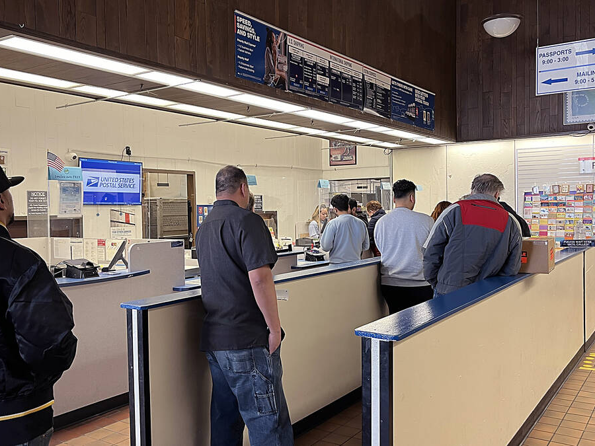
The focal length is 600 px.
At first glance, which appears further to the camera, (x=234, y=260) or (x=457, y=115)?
(x=457, y=115)

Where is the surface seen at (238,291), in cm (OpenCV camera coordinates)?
(-27, 32, 277)

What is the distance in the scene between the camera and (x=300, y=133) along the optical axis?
740 centimetres

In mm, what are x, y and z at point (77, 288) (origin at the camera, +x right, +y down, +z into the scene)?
(-1482, 440, 3954)

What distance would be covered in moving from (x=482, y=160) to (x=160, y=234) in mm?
5368

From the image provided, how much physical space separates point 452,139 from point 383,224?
5.37 meters

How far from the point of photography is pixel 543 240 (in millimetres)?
3861

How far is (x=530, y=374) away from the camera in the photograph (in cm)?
381

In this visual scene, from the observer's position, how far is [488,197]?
3.96m

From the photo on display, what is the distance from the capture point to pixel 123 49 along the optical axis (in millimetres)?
3953

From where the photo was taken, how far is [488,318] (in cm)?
299

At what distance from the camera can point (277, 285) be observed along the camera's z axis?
11.4 ft

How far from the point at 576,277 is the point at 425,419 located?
358 cm

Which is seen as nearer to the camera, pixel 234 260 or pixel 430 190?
pixel 234 260

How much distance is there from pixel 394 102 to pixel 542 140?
3.12 metres

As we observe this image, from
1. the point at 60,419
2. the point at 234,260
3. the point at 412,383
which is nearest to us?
the point at 412,383

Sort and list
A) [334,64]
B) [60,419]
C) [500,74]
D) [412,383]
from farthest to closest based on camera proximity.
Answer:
[500,74] → [334,64] → [60,419] → [412,383]

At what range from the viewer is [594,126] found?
28.7 feet

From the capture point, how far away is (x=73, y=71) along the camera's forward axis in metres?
4.15

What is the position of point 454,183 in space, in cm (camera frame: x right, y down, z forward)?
(261, -66, 1001)

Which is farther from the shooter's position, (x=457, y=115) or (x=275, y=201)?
(x=275, y=201)

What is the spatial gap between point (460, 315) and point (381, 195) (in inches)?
397

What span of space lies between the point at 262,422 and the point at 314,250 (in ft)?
15.4
